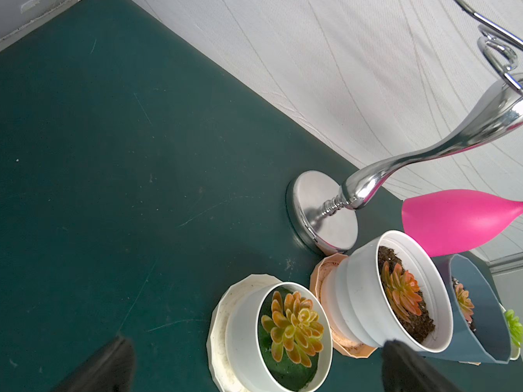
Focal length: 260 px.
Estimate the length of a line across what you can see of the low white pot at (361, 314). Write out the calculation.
Physical span ≈ 14.7 cm
Opposite edges: (341, 334), (440, 276)
Apparent span = √((440 - 341)² + (334 - 276)²) = 115 px
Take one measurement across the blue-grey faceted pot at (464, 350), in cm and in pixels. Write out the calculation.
Physical span ≈ 14.0 cm
Opposite edges: (465, 361), (477, 268)
Apparent span = √((477 - 465)² + (361 - 268)²) = 94 px
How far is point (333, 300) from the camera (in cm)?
33.6
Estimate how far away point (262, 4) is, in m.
0.432
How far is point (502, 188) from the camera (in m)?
0.599
